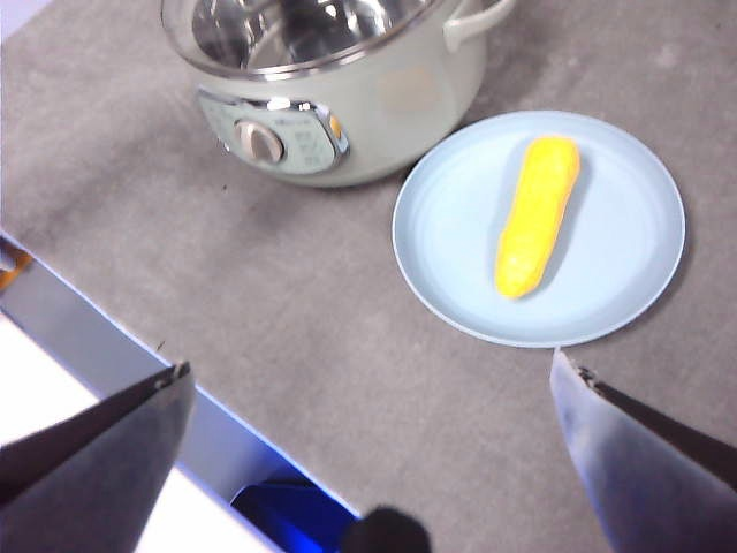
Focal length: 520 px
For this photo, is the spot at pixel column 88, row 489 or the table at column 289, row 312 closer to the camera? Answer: The spot at pixel column 88, row 489.
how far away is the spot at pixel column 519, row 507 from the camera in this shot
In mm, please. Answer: 310mm.
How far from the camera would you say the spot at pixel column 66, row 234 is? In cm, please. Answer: 49.9cm.
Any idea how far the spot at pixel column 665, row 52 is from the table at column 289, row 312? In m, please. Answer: 0.384m.
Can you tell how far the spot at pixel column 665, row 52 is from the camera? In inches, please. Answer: 17.4in.
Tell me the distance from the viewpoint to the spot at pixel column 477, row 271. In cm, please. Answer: 38.3cm.
